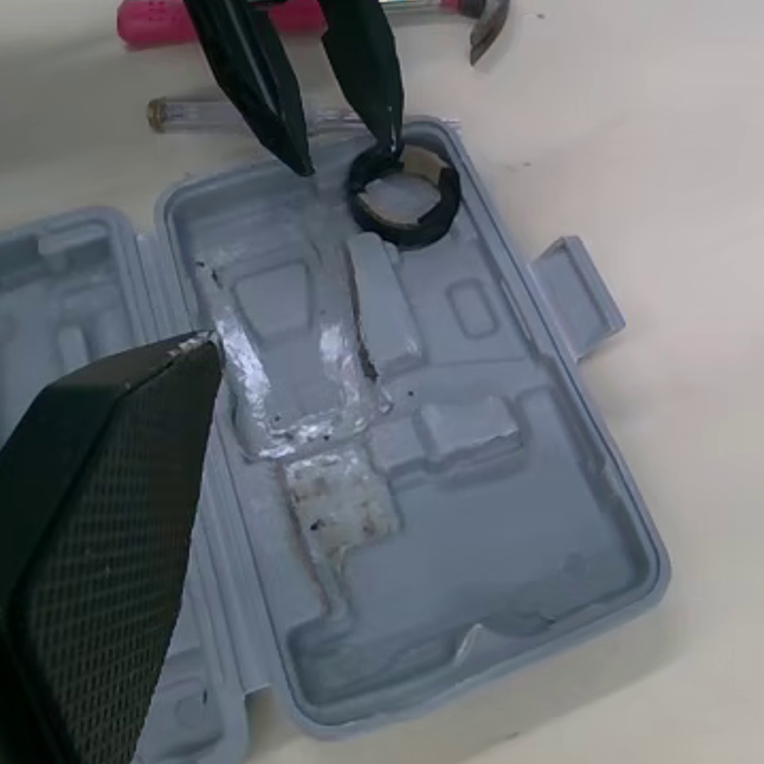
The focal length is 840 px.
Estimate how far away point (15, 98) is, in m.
0.366
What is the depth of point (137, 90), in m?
0.368
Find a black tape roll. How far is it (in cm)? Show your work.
Pixel: (418, 162)
Edges: (347, 196), (460, 196)
Span in pixels = 460 - 347 = 113 px
Physical span: about 4.2 cm
Depth = focal length * physical span / span in pixels = 840 * 4.2 / 113 = 31.2 cm
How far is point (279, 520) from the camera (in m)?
0.263
